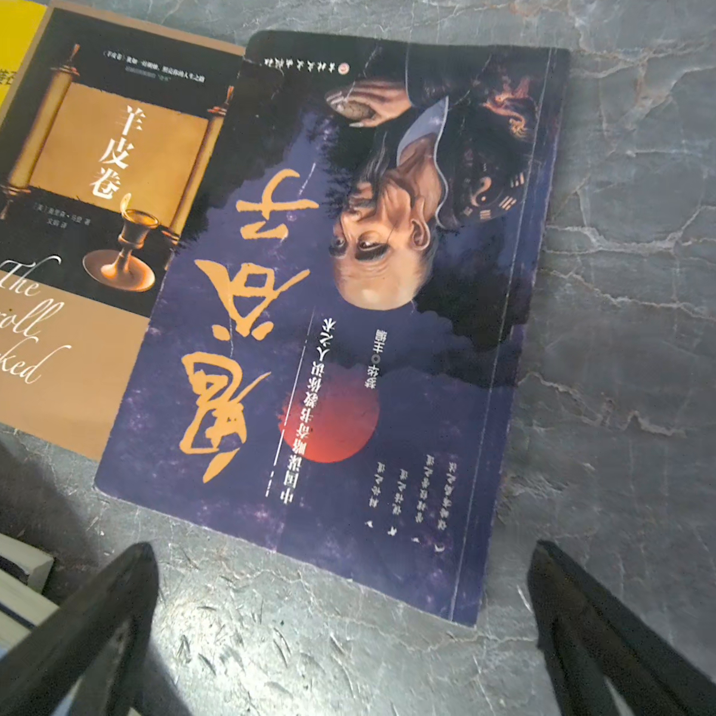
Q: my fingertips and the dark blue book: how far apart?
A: 0.082m
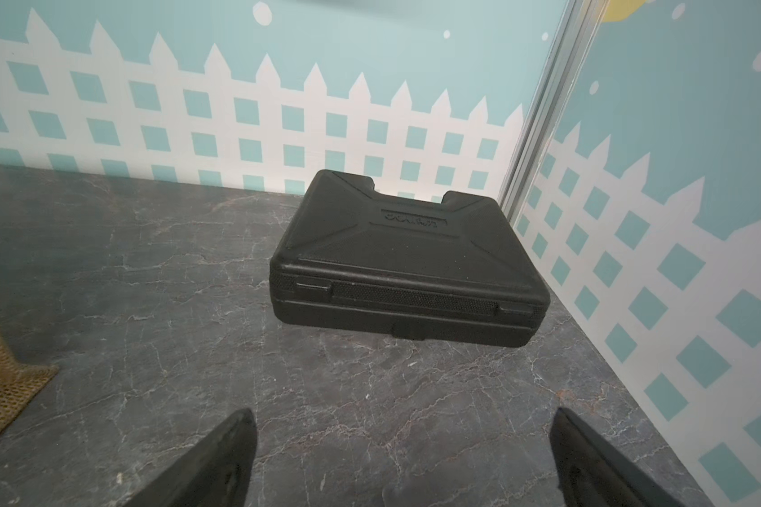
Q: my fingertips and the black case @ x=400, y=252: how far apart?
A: 0.174m
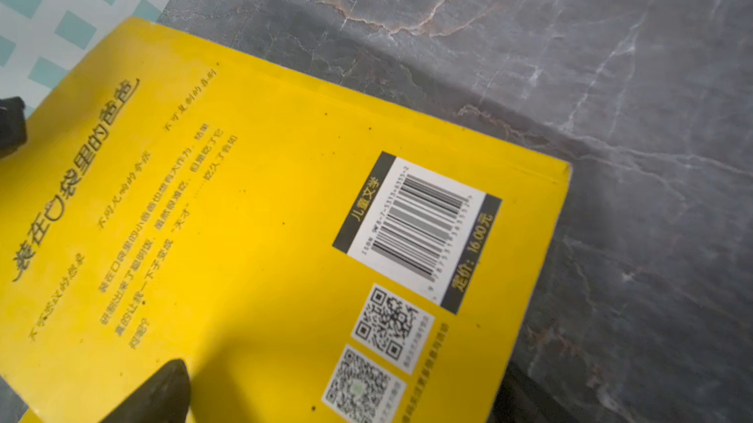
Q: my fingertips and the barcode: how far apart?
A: 0.048m
